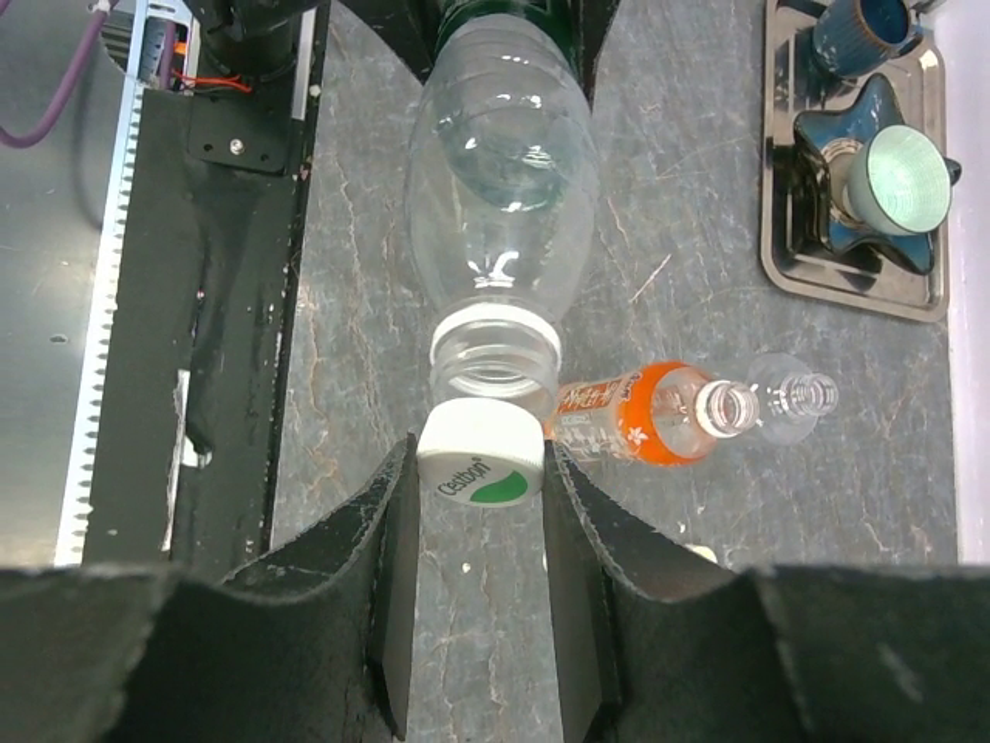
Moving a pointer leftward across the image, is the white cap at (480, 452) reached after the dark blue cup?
Yes
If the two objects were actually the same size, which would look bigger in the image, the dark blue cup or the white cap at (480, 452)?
The white cap
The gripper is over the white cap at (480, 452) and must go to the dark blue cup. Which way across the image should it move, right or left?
Right
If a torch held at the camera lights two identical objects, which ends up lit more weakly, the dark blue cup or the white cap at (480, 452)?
The dark blue cup
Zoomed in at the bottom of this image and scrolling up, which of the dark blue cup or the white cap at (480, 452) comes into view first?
The white cap
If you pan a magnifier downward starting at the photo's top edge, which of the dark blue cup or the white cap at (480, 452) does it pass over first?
The dark blue cup
